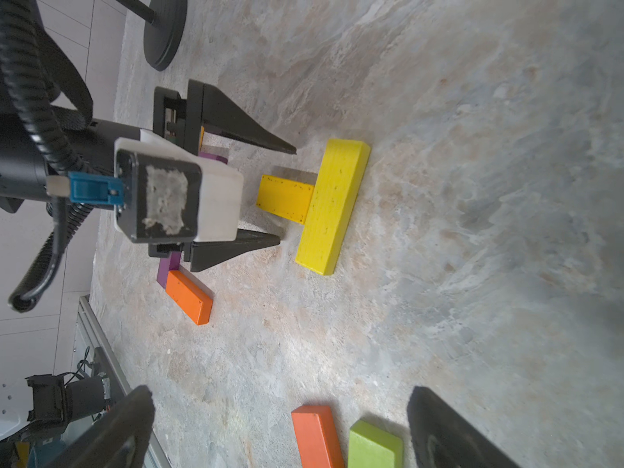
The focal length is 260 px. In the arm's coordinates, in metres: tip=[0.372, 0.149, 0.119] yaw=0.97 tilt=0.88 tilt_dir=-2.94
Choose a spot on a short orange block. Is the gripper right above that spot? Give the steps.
Short orange block: pixel (194, 301)
Where the gripper would land: (387, 343)
Error right in the image ≈ -0.219 m
Error up in the image ≈ 0.014 m
Image right, in the arm's axes = (cos(yaw), sin(yaw)) = (cos(0.97), sin(0.97)) = (0.565, 0.825)
Image up, in the arm's axes = (-sin(yaw), cos(yaw)) = (-0.825, 0.565)
Move = error right * image right + error up * image up = -0.219 * (0.565, 0.825) + 0.014 * (-0.825, 0.565) = (-0.135, -0.173) m
Target = tip + move = (0.372, 0.149) + (-0.135, -0.173) = (0.237, -0.024) m
Length of the move = sqrt((-0.135)^2 + (-0.173)^2) = 0.219 m
Lined up (within 0.02 m)? 0.219 >= 0.02, so no
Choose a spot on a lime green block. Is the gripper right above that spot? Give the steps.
Lime green block: pixel (375, 447)
Where the gripper would land: (387, 343)
Error right in the image ≈ -0.005 m
Error up in the image ≈ -0.058 m
Image right, in the arm's axes = (cos(yaw), sin(yaw)) = (cos(0.97), sin(0.97)) = (0.565, 0.825)
Image up, in the arm's axes = (-sin(yaw), cos(yaw)) = (-0.825, 0.565)
Move = error right * image right + error up * image up = -0.005 * (0.565, 0.825) + (-0.058) * (-0.825, 0.565) = (0.045, -0.037) m
Target = tip + move = (0.372, 0.149) + (0.045, -0.037) = (0.417, 0.112) m
Length of the move = sqrt(0.045^2 + (-0.037)^2) = 0.058 m
Lined up (within 0.02 m)? 0.058 >= 0.02, so no
